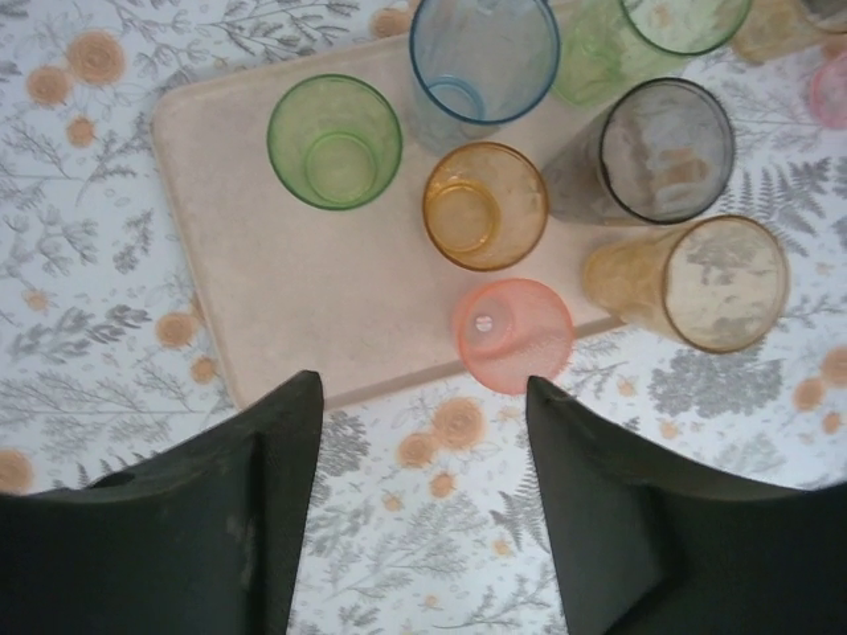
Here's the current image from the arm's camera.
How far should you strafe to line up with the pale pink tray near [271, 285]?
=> Left: 0.121 metres.
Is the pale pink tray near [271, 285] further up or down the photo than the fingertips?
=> Up.
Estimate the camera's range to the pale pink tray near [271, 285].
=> 0.414 metres.
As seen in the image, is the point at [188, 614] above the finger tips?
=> No.
